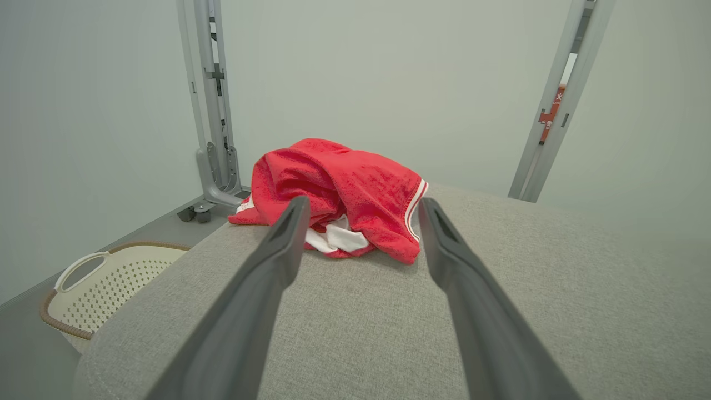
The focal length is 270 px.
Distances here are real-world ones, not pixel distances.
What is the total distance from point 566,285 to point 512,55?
0.61 metres

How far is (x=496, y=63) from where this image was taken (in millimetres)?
684

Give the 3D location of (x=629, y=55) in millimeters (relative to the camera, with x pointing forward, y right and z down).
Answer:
(588, 631, -313)

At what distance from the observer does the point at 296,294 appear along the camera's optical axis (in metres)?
0.27

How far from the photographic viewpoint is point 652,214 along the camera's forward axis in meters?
0.70

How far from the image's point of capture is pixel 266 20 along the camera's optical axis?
806 millimetres

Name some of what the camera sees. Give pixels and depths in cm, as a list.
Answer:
- garment (344,194): 28.5 cm

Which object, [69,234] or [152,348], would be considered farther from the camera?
[69,234]

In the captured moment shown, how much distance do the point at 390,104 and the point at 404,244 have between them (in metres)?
0.60

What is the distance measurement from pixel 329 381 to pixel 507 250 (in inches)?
10.30

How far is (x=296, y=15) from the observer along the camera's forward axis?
77.6 cm

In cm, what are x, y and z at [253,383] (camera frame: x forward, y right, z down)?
(6.2, -2.3, 4.5)

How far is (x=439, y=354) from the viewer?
0.23 meters

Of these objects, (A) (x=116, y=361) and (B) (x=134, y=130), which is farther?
(B) (x=134, y=130)

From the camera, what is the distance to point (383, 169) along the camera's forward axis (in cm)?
33.8

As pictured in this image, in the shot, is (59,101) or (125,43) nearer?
(59,101)

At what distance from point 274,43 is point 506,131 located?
73.4 cm

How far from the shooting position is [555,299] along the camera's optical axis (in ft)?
0.90
